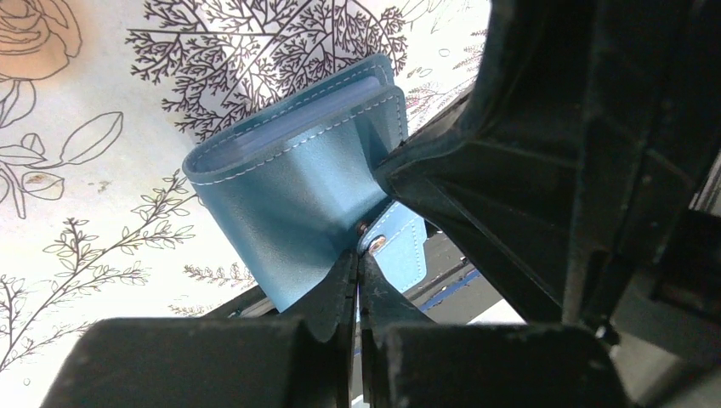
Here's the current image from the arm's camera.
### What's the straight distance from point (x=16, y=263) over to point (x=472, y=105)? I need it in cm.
approx. 13.5 cm

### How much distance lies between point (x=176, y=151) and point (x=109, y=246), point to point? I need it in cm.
approx. 4.0 cm

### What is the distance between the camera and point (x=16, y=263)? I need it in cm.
approx. 10.7 cm

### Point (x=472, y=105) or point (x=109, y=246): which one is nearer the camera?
point (x=472, y=105)

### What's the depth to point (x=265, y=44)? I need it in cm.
approx. 10.7 cm

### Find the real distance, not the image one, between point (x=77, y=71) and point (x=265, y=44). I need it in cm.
approx. 4.8 cm

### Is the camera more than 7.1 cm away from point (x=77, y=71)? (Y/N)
Y

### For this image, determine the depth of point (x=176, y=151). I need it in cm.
approx. 11.2 cm

